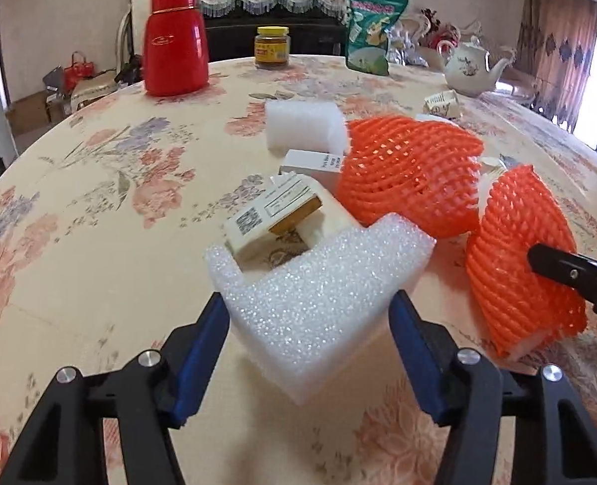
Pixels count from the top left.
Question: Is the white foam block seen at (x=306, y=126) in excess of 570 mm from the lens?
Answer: No.

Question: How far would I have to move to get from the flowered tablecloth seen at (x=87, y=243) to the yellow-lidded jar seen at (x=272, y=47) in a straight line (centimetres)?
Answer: It's about 64.3 cm.

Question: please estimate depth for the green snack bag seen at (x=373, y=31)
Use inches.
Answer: It's 24.6 in away.

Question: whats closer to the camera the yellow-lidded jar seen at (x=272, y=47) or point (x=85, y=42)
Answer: Closer: the yellow-lidded jar seen at (x=272, y=47)

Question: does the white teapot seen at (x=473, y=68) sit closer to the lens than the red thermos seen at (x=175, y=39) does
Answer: No.

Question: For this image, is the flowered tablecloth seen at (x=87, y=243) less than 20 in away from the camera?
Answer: Yes.

